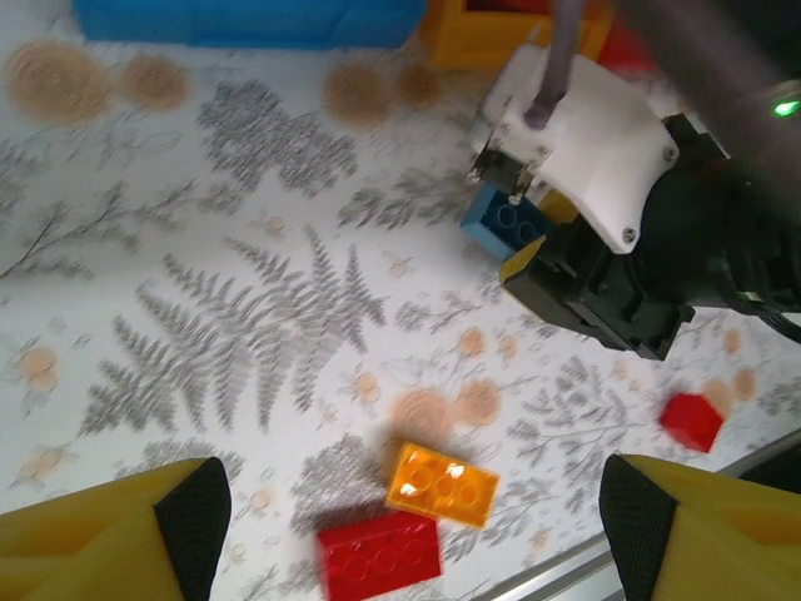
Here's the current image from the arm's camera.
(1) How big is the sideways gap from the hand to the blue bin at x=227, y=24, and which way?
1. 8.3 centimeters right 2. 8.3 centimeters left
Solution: 2
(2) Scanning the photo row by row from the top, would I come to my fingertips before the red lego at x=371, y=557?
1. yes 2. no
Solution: 1
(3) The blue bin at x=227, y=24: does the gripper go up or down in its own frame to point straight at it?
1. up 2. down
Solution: 1
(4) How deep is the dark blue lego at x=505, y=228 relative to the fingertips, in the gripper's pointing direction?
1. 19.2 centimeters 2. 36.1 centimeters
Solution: 1
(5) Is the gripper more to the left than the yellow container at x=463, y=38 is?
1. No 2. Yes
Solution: 2
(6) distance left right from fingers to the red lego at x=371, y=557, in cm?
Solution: 1.9 centimeters left
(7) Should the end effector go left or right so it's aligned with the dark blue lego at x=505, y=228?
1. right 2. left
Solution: 1
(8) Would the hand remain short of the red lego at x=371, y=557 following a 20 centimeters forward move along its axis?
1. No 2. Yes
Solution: 1
